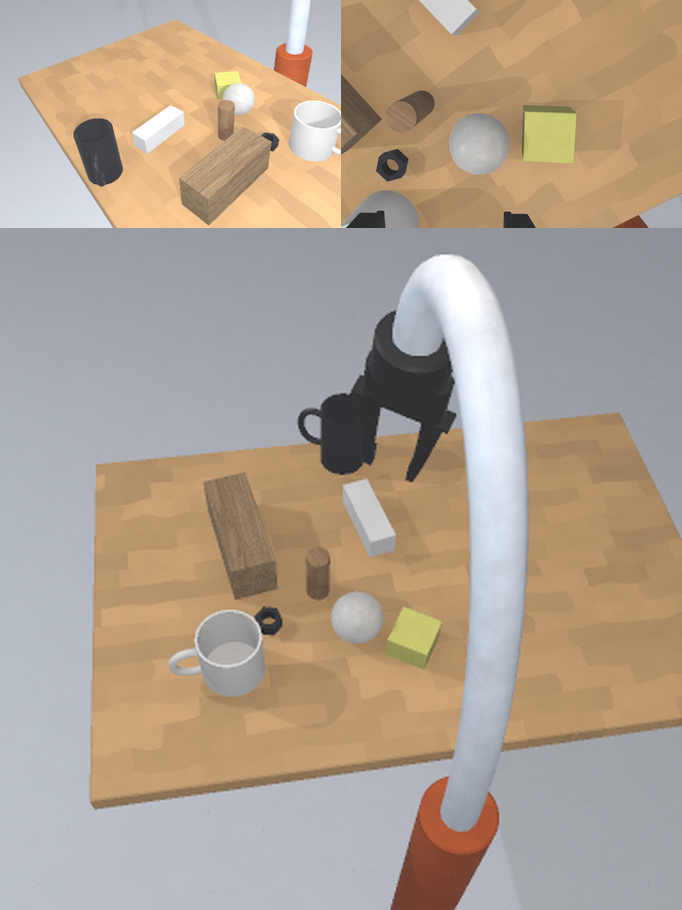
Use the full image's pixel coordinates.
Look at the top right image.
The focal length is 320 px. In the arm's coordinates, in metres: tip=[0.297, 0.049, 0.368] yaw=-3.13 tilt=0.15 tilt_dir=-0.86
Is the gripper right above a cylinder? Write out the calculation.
Cylinder: pixel (409, 111)
Going straight down, the gripper lands at: (489, 98)
Offset right in the picture ≈ -0.073 m
Offset up in the picture ≈ -0.002 m
Picture right, in the arm's axes = (cos(yaw), sin(yaw)) = (cos(-3.13), sin(-3.13)) = (-1.000, -0.012)
Picture up, in the arm's axes = (-sin(yaw), cos(yaw)) = (0.012, -1.000)
Move = offset right * picture right + offset up * picture up = -0.073 * (-1.000, -0.012) + (-0.002) * (0.012, -1.000) = (0.073, 0.003) m
Target = tip + move = (0.297, 0.049) + (0.073, 0.003) = (0.370, 0.052) m
Length of the move = sqrt(0.073^2 + 0.003^2) = 0.073 m
Lined up (within 0.02 m)? 0.073 >= 0.02, so no
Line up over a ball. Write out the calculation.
Ball: pixel (479, 143)
Going straight down, the gripper lands at: (489, 98)
Offset right in the picture ≈ -0.006 m
Offset up in the picture ≈ -0.036 m
Picture right, in the arm's axes = (cos(yaw), sin(yaw)) = (cos(-3.13), sin(-3.13)) = (-1.000, -0.012)
Picture up, in the arm's axes = (-sin(yaw), cos(yaw)) = (0.012, -1.000)
Move = offset right * picture right + offset up * picture up = -0.006 * (-1.000, -0.012) + (-0.036) * (0.012, -1.000) = (0.006, 0.036) m
Target = tip + move = (0.297, 0.049) + (0.006, 0.036) = (0.303, 0.085) m
Length of the move = sqrt(0.006^2 + 0.036^2) = 0.036 m
Lined up to begin with (within 0.02 m)? 0.036 >= 0.02, so no
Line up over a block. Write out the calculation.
Block: pixel (548, 134)
Going straight down, the gripper lands at: (489, 98)
Offset right in the picture ≈ 0.065 m
Offset up in the picture ≈ -0.031 m
Picture right, in the arm's axes = (cos(yaw), sin(yaw)) = (cos(-3.13), sin(-3.13)) = (-1.000, -0.012)
Picture up, in the arm's axes = (-sin(yaw), cos(yaw)) = (0.012, -1.000)
Move = offset right * picture right + offset up * picture up = 0.065 * (-1.000, -0.012) + (-0.031) * (0.012, -1.000) = (-0.065, 0.030) m
Target = tip + move = (0.297, 0.049) + (-0.065, 0.030) = (0.232, 0.079) m
Length of the move = sqrt((-0.065)^2 + 0.030^2) = 0.072 m
Lined up to begin with (within 0.02 m)? 0.072 >= 0.02, so no
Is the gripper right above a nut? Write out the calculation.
Nut: pixel (386, 169)
Going straight down, the gripper lands at: (489, 98)
Offset right in the picture ≈ -0.126 m
Offset up in the picture ≈ -0.090 m
Picture right, in the arm's axes = (cos(yaw), sin(yaw)) = (cos(-3.13), sin(-3.13)) = (-1.000, -0.012)
Picture up, in the arm's axes = (-sin(yaw), cos(yaw)) = (0.012, -1.000)
Move = offset right * picture right + offset up * picture up = -0.126 * (-1.000, -0.012) + (-0.090) * (0.012, -1.000) = (0.125, 0.092) m
Target = tip + move = (0.297, 0.049) + (0.125, 0.092) = (0.422, 0.141) m
Length of the move = sqrt(0.125^2 + 0.092^2) = 0.155 m
Lined up (within 0.02 m)? 0.155 >= 0.02, so no
